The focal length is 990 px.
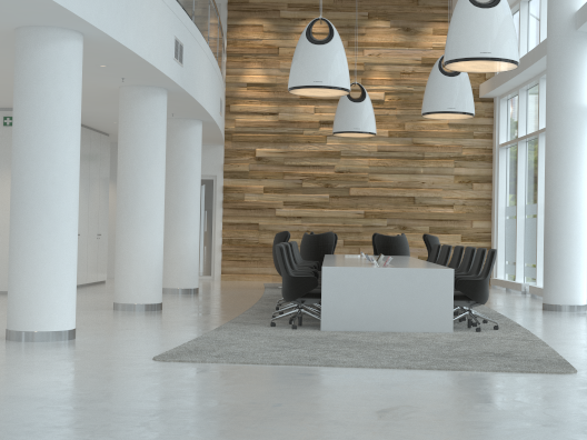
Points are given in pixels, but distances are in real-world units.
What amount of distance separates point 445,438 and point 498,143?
17.3 m

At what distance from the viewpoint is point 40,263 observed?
982cm

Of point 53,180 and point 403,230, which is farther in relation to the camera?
point 403,230

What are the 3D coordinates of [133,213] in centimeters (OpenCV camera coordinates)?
(-217, -9, 1366)

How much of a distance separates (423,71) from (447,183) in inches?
104

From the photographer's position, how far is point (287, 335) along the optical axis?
35.0 ft

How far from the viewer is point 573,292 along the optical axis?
1473 centimetres

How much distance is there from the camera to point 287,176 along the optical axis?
2252cm

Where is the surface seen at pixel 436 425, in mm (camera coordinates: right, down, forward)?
(841, 1206, 5768)

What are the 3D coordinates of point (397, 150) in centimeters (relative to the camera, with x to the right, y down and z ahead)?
(237, -158, 2235)

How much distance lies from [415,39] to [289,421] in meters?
17.6

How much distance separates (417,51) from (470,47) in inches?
457

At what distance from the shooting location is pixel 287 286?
37.3ft

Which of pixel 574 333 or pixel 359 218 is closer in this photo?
pixel 574 333

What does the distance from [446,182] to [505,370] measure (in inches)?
571

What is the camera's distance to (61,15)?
9.32 metres

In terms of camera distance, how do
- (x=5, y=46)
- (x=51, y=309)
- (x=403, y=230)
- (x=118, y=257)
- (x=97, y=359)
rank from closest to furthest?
(x=97, y=359) < (x=51, y=309) < (x=5, y=46) < (x=118, y=257) < (x=403, y=230)

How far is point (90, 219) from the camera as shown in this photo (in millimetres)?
19621

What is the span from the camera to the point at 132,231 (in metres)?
13.7

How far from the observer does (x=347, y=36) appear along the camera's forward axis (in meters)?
22.5

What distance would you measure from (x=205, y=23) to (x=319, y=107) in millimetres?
6612

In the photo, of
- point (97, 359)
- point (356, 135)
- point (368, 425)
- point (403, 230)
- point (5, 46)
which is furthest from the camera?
point (403, 230)

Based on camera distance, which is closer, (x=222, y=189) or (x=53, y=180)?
(x=53, y=180)
